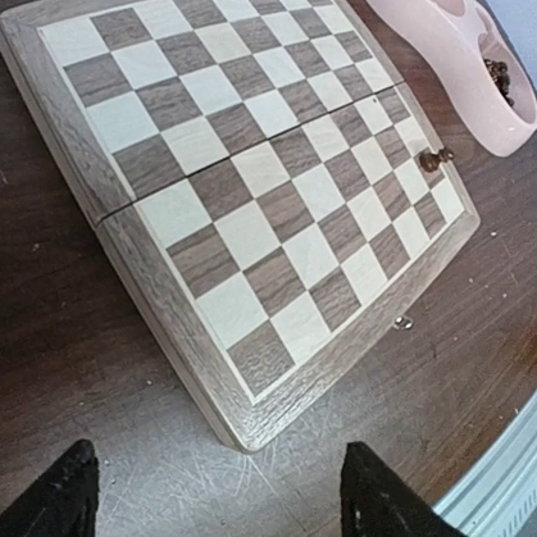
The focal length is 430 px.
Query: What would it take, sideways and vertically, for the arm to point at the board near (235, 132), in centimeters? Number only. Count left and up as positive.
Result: (-0.8, 4.3)
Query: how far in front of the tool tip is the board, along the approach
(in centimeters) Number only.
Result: 19.0
